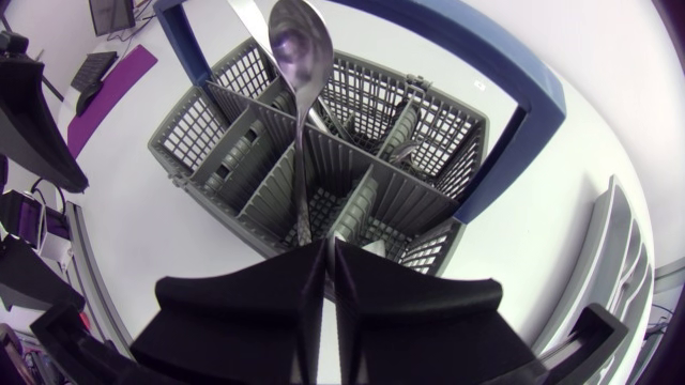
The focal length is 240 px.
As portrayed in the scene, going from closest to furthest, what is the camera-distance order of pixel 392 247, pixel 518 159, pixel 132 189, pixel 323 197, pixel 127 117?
pixel 518 159, pixel 392 247, pixel 323 197, pixel 132 189, pixel 127 117

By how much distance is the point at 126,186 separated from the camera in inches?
10.94

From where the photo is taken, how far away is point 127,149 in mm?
308

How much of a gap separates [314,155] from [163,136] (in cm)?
12.9

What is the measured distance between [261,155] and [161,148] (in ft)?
0.29

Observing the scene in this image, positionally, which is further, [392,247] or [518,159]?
[392,247]

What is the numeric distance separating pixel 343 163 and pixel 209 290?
12.9cm

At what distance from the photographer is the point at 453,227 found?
0.12 m

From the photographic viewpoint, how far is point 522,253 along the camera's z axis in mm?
209

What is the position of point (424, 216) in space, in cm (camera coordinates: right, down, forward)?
(6.1, 2.4, 15.3)

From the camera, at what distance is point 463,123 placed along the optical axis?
0.16 m

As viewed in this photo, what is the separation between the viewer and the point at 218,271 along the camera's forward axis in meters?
0.23

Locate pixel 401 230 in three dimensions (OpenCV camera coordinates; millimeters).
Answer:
(57, 42, 193)

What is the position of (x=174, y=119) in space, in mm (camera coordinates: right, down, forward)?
(-132, -51, 168)

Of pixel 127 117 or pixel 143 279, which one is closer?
pixel 143 279

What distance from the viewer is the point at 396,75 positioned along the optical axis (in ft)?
0.55

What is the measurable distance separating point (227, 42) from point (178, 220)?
35.2 cm

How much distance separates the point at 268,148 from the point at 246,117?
37 millimetres

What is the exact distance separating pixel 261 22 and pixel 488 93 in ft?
1.08

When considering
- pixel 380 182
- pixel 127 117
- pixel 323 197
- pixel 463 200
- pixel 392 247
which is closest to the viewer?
pixel 463 200

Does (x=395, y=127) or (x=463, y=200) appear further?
(x=395, y=127)

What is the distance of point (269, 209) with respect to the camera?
159 mm

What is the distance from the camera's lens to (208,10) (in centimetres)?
48.8
